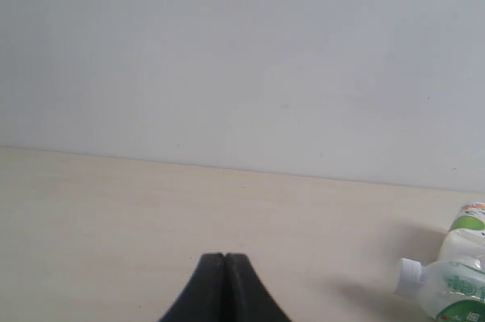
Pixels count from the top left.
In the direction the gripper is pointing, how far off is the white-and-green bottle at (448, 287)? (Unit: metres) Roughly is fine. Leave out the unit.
0.22
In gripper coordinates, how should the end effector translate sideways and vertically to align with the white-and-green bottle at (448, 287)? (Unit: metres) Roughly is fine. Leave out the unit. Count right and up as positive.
[+0.21, -0.16]
